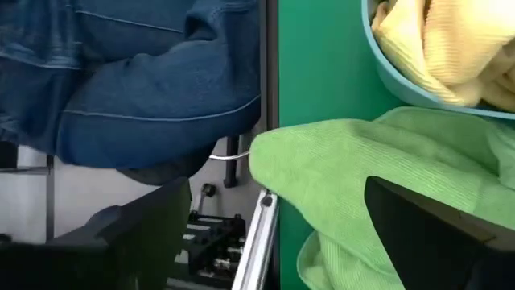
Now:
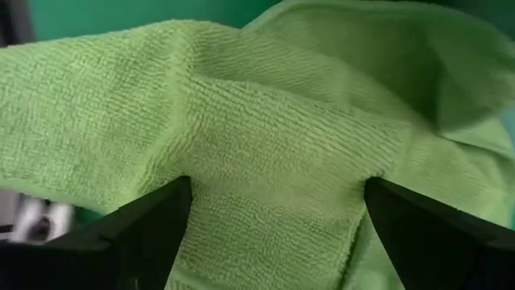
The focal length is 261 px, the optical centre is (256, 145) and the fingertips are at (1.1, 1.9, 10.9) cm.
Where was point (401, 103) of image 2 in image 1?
[474, 164]
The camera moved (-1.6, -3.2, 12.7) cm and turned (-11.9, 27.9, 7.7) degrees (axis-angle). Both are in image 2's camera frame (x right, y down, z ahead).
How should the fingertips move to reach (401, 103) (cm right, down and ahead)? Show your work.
Same point in image 1: (474, 164)
Lens distortion: small
Without the rotation = (474, 164) rotated by (11.9, -27.9, -7.7) degrees = (310, 94)
Shift in x = 310 - 401 = -91 px
Pixels from centre = 310 - 256 = 54 px
Depth = (focal length * move right - pixels from centre * move ahead) / shift = (261 * (-1.6) - 54 * 12.7) / (-91) = (-417.6 - 685.8) / (-91) = -1103.4 / (-91) = 12.1 cm
Right of the camera = (x - centre x) * depth / focal length = (401 - 256) * 12.1 / 261 = 6.7 cm
Down from the camera = (y - centre y) * depth / focal length = (103 - 145) * 12.1 / 261 = -1.9 cm
From the fingertips = (right, down, depth) - fingertips = (6.7, -1.9, 12.1) - (1.1, 1.9, 10.9) = (5.6, -3.8, 1.2) cm
Between the fingers? no
